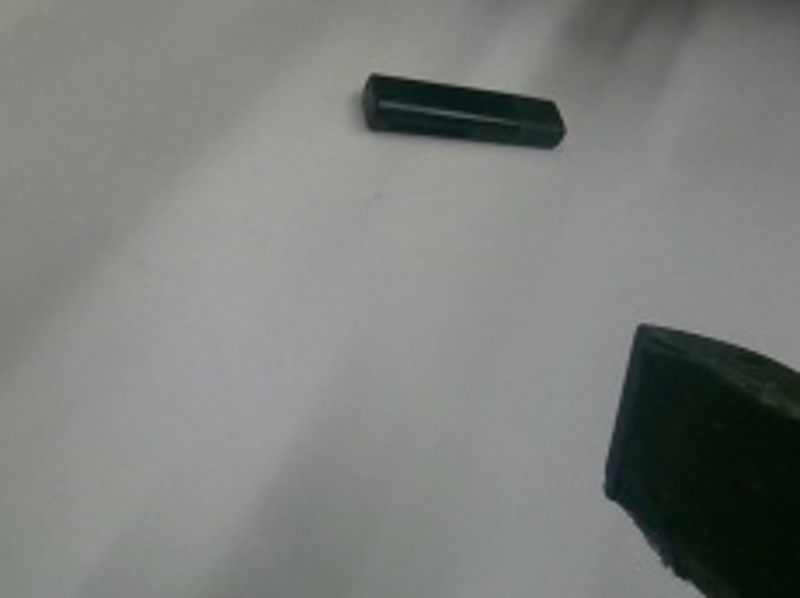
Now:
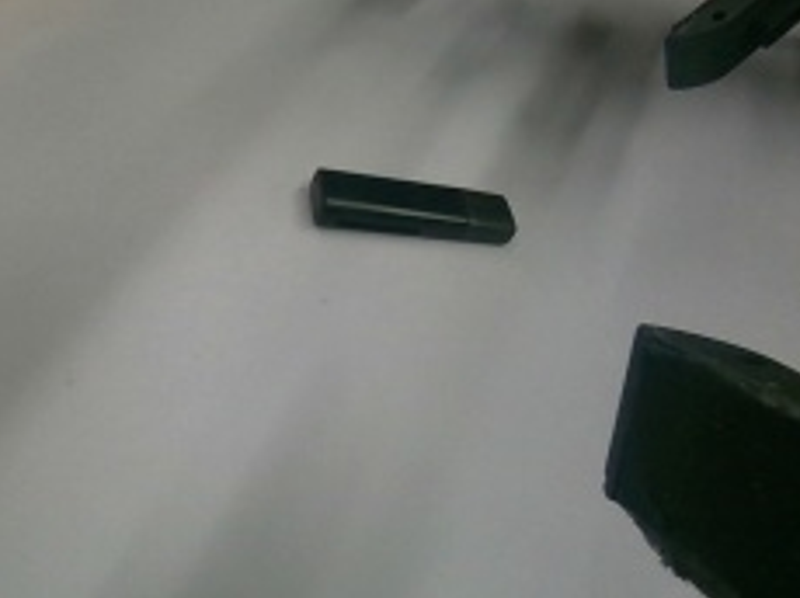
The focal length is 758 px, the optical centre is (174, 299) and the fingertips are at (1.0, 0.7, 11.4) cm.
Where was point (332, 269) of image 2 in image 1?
[383, 174]
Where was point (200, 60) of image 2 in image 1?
out of view
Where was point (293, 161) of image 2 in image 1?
[344, 70]
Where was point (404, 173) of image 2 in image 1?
[456, 79]
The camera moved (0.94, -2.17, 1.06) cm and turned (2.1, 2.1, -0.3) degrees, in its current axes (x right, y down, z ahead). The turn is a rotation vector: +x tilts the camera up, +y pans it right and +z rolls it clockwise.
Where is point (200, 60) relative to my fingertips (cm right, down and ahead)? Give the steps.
Same point in image 1: out of view, so can't triangulate
Depth ≈ 27.1 cm
Right of the camera = (x - centre x) * depth / focal length = (200 - 174) * 27.1 / 758 = 0.9 cm
Down from the camera = (y - centre y) * depth / focal length = (60 - 299) * 27.1 / 758 = -8.5 cm
From the fingertips = (right, down, depth) - fingertips = (0.9, -8.5, 27.1) - (1.0, 0.7, 11.4) = (-0.1, -9.2, 15.7) cm
Between the fingers? no
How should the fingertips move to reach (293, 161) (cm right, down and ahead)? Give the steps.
Same point in image 1: (344, 70)
Lens distortion: small
With the camera's turn undone = (344, 70) rotated by (-2.1, -2.1, 0.3) degrees = (315, 102)
Disparity in y = 102 - 161 = -59 px
Pixels from centre = 102 - 299 = -197 px
Depth = (focal length * move down - pixels from centre * move ahead) / disparity = (758 * (-2.17) - (-197) * 1.06) / (-59) = (-1644.86 - (-208.82)) / (-59) = -1436.04 / (-59) = 24.3 cm
Right of the camera = (x - centre x) * depth / focal length = (293 - 174) * 24.3 / 758 = 3.8 cm
Down from the camera = (y - centre y) * depth / focal length = (161 - 299) * 24.3 / 758 = -4.4 cm
From the fingertips = (right, down, depth) - fingertips = (3.8, -4.4, 24.3) - (1.0, 0.7, 11.4) = (2.8, -5.1, 12.9) cm
Between the fingers? no
